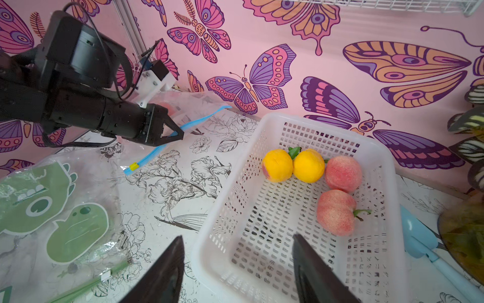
In which direction, right or left, would the peach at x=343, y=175 travel across the frame if it were taken away from the middle? Return JSON.
=> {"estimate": "right"}
Were the photo reflected across its vertical midline, where would the peach end up, left or right? Return JSON.
=> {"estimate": "left"}
